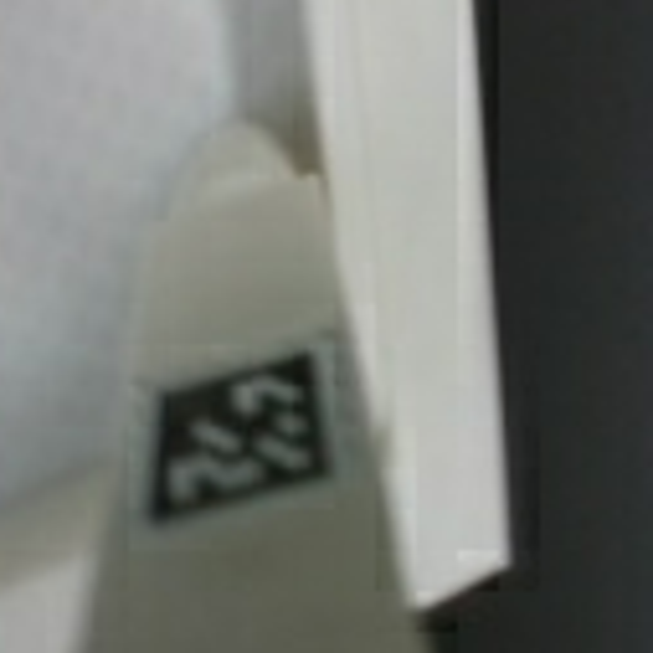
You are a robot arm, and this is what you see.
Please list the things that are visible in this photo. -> In view are a pale tapered part bearing a black-and-white square marker, a long white piece beside it, a pale surface on the left and a dark background on the right.
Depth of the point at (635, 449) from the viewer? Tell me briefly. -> It's about 206 mm away.
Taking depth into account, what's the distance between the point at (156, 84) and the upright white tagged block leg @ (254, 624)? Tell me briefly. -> Roughly 111 mm in a straight line.
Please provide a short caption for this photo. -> Blurry close-up of a pale tagged part
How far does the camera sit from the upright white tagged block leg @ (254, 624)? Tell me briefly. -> It's about 72 mm away.
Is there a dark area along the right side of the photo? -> Yes, a dark area runs along the right side of the photo.
